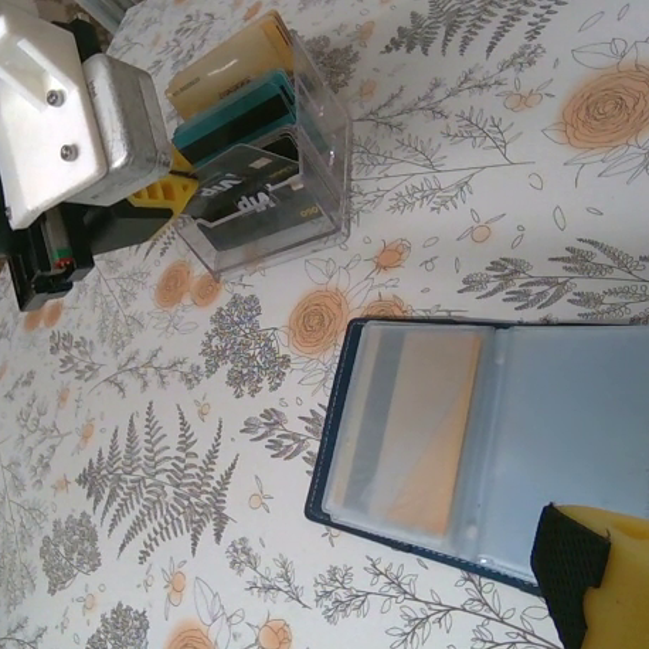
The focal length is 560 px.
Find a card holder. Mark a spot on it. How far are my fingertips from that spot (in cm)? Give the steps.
Where the fingertips would meet: at (264, 536), depth: about 9.3 cm
Card holder: at (466, 425), depth: about 22.7 cm
Ahead = object depth - fingertip depth = 22.7 - 9.3 = 13.4 cm
Right of the fingertips: about 8.5 cm
Down from the fingertips: about 0.6 cm
Straight-line distance = sqrt(ahead^2 + right^2 + down^2) = sqrt(13.4^2 + 8.5^2 + 0.6^2) = 15.9 cm
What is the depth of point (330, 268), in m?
0.323
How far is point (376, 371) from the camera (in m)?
0.264
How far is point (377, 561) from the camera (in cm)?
24.0
